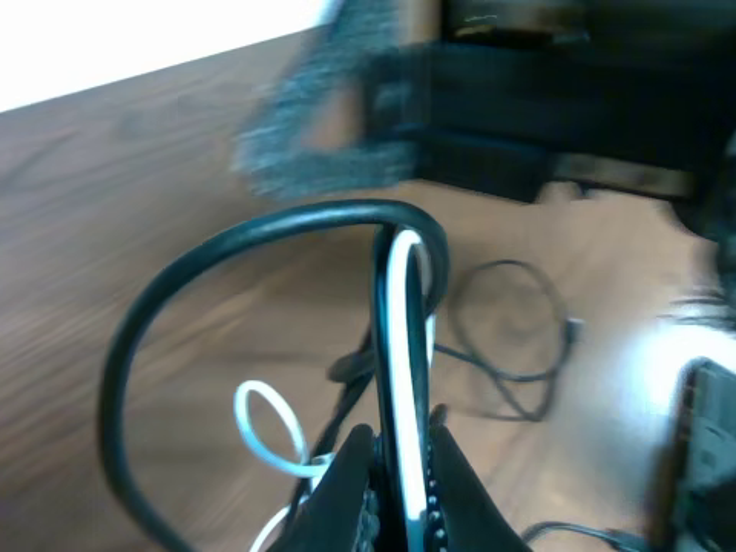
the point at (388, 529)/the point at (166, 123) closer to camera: the point at (388, 529)
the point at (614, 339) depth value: 54 centimeters
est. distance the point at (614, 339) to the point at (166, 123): 56 centimeters
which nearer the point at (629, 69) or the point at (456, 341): the point at (629, 69)
